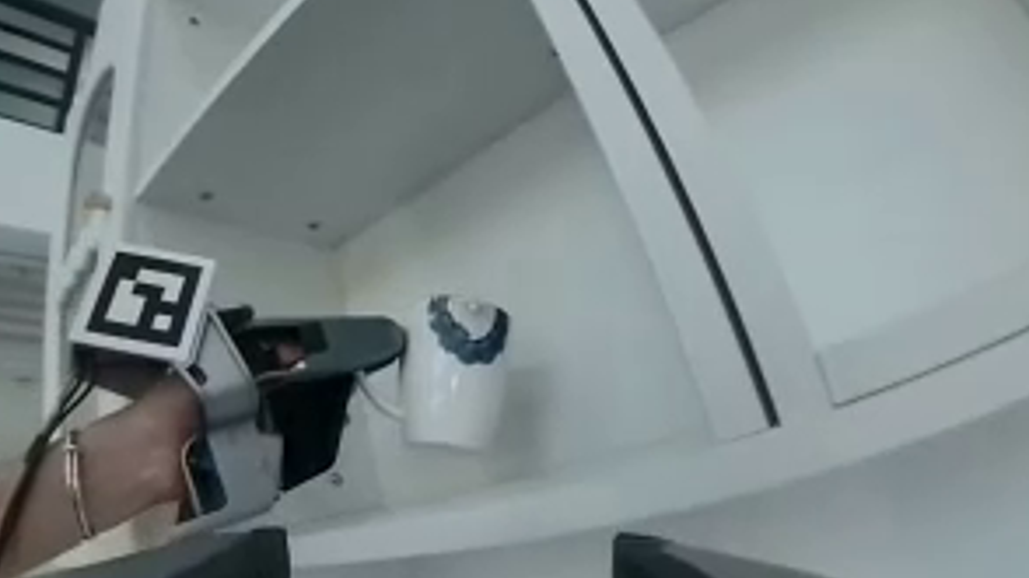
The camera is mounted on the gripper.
(1) I'd like the real length of the cup, please. (Unit: cm) Answer in a sentence.
Solution: I'd say 9.5 centimeters.
(2) What would you say the width of the cup is (cm)? Tell me briefly.
Solution: Somewhere near 6.7 centimeters.
(3) Estimate depth: the cup. (Unit: cm) Answer in a sentence.
Solution: It's 32.3 centimeters away.
